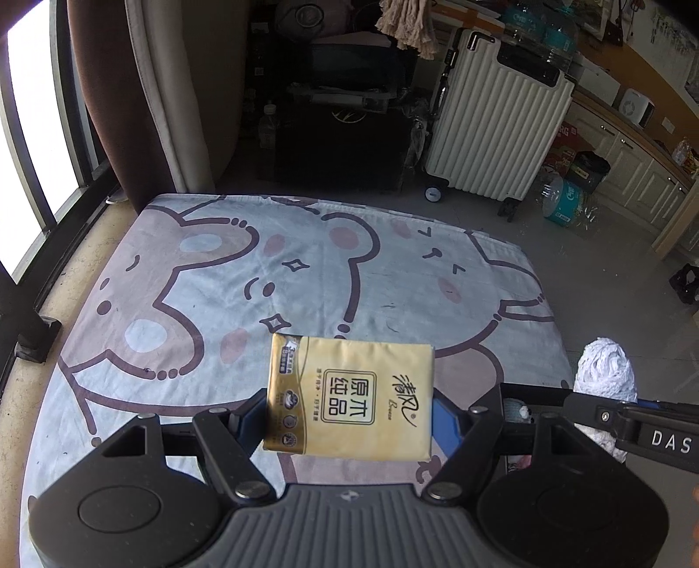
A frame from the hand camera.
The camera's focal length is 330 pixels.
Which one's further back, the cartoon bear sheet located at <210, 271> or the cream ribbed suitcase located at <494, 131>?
cream ribbed suitcase
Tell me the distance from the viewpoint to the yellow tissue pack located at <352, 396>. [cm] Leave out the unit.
13.1
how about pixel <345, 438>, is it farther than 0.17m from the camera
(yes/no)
no
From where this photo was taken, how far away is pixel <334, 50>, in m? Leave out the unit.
0.646
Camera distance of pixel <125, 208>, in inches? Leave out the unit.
22.4
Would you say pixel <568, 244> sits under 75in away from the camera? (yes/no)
yes
